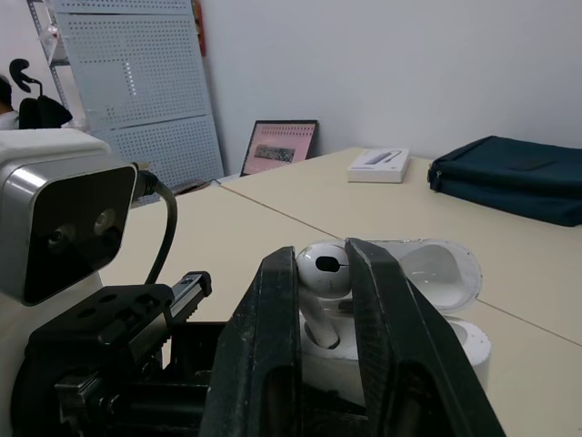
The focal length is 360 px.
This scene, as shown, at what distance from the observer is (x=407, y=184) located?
0.643 m

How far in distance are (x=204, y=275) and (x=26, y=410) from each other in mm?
84

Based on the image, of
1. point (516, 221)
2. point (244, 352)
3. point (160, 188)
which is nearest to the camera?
point (244, 352)

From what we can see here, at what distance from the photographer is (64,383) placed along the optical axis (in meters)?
0.100

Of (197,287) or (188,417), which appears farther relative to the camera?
(197,287)

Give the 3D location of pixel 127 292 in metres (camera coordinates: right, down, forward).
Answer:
(-0.062, 0.027, 0.131)

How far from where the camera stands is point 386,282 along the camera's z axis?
0.237 feet

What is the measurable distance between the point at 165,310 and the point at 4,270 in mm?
57

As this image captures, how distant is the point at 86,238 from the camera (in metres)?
0.109

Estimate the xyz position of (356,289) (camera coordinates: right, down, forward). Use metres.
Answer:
(0.014, 0.015, 0.079)

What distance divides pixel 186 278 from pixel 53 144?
0.088 metres

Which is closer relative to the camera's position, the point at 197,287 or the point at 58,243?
the point at 58,243

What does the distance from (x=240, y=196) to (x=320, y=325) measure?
1.943 ft

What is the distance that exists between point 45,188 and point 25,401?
0.216 ft

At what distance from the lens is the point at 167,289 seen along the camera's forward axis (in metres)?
0.144

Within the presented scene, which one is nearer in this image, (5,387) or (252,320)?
(252,320)

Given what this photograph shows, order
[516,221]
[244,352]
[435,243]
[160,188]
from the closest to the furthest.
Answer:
[244,352], [435,243], [160,188], [516,221]

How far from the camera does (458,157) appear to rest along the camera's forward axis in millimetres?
575

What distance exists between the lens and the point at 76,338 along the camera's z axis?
104 mm

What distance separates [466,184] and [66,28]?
1218 millimetres

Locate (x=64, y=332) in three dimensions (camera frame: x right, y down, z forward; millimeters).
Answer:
(-69, 34, 106)

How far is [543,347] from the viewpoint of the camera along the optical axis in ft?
0.882

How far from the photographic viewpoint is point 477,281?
0.094 m
